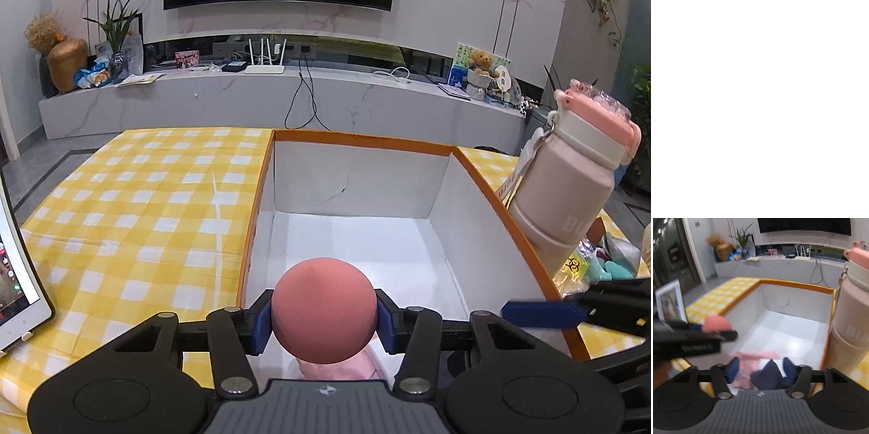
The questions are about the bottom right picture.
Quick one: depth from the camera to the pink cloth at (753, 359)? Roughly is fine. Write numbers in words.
twenty-seven centimetres
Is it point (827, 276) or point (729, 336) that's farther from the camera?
point (827, 276)
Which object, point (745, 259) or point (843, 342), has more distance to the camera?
point (745, 259)
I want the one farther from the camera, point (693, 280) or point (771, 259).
point (693, 280)
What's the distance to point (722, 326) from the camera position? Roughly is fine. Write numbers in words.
eighteen centimetres
